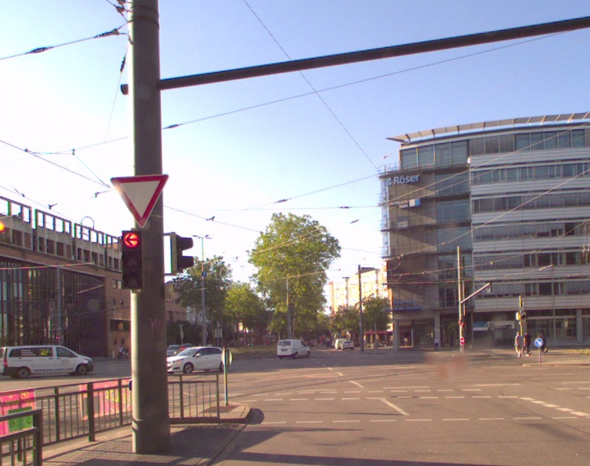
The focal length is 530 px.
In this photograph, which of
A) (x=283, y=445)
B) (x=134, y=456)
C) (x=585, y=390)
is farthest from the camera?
(x=585, y=390)

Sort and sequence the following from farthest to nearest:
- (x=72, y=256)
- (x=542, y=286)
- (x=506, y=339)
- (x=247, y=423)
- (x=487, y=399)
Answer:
1. (x=72, y=256)
2. (x=542, y=286)
3. (x=506, y=339)
4. (x=487, y=399)
5. (x=247, y=423)

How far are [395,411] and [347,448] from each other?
394cm

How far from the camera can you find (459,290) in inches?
2247

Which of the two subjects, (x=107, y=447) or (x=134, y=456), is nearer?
(x=134, y=456)

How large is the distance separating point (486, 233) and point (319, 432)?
55858mm

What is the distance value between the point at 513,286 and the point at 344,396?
1962 inches

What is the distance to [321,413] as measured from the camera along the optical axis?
1081 cm

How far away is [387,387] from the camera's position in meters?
16.3

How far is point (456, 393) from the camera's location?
14017 millimetres

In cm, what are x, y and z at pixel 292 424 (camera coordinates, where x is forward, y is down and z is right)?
(929, 347, -4)

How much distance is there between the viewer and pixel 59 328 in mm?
61655

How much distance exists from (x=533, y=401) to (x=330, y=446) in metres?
7.05

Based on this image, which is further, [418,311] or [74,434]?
[418,311]

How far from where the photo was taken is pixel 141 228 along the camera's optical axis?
7795mm

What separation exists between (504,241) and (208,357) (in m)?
41.6

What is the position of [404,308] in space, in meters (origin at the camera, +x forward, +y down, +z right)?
(61.60, 8.75, 13.20)

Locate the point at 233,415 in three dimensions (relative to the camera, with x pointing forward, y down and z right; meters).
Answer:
(10.16, 3.58, -1.23)

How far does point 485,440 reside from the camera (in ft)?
24.2

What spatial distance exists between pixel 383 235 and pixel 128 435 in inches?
2270

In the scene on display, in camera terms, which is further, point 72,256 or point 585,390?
point 72,256

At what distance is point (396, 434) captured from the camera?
8011 mm

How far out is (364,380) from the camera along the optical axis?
63.3 ft
